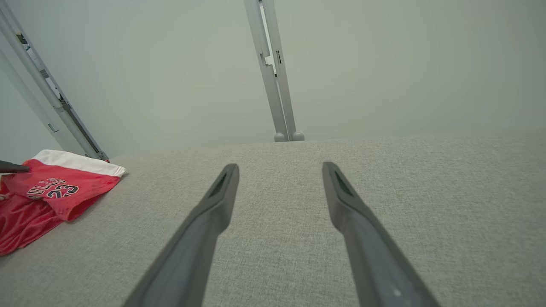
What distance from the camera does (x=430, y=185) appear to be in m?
0.23

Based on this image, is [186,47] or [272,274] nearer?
[272,274]

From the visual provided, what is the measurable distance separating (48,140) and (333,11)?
1.07 metres

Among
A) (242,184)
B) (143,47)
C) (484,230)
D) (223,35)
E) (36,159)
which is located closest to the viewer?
(484,230)

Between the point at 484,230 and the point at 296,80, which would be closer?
the point at 484,230

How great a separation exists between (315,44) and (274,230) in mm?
527

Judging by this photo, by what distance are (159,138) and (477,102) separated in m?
1.12

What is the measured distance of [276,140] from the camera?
772mm

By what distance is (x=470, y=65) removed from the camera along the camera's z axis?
1.619 ft

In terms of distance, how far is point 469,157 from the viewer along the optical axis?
26.1 centimetres

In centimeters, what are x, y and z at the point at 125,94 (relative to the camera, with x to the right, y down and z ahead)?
(-61.2, -24.4, 85.8)

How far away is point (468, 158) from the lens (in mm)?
260

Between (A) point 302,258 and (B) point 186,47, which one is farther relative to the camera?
(B) point 186,47

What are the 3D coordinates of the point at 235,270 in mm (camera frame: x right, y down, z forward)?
(-36, 110, 197)

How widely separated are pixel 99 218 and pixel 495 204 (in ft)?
1.64

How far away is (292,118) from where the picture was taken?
711mm

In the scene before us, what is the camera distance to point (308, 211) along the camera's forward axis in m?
0.24

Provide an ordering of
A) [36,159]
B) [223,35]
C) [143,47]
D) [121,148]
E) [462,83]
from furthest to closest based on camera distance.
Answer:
[121,148], [143,47], [223,35], [462,83], [36,159]

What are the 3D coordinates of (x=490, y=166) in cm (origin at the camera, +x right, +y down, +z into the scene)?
(25.4, 1.6, 23.9)

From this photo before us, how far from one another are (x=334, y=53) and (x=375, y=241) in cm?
59.9

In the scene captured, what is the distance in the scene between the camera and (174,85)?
2.530 ft

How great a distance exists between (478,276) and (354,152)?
0.667ft

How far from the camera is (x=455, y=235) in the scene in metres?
0.18
